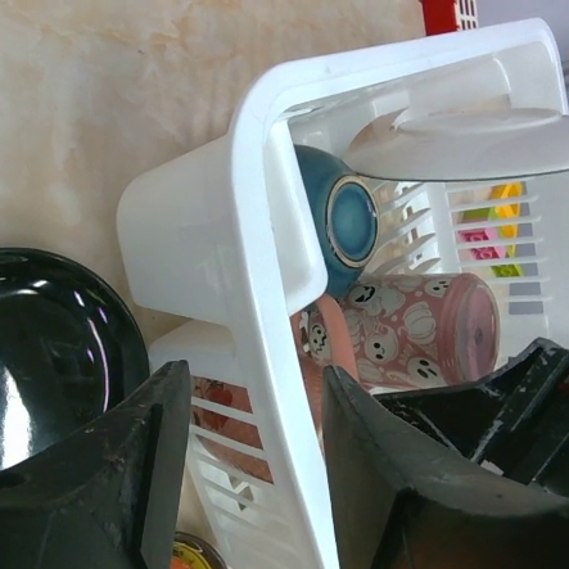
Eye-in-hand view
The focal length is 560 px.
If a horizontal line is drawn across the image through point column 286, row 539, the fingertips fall above it.
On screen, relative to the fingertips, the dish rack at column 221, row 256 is higher.
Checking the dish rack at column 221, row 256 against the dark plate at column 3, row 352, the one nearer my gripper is the dish rack.
